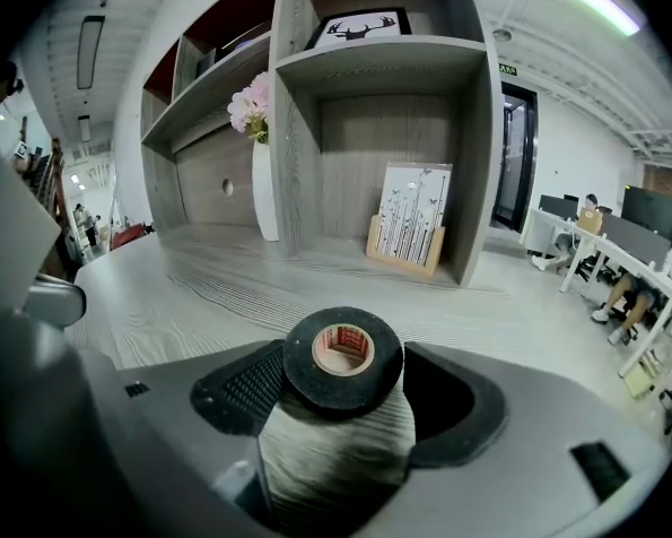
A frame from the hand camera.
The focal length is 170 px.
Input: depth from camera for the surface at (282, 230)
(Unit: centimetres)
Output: Roughly 23.6 centimetres from the viewpoint.
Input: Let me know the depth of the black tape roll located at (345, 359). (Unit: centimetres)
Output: It's 10.5 centimetres away.
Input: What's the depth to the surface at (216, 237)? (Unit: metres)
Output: I'd say 0.354 metres.
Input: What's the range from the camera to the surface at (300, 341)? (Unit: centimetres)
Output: Looks like 10.1 centimetres.
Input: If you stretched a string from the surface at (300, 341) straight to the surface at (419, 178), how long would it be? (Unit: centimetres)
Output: Approximately 22.9 centimetres.
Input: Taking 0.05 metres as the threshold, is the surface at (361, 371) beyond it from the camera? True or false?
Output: true
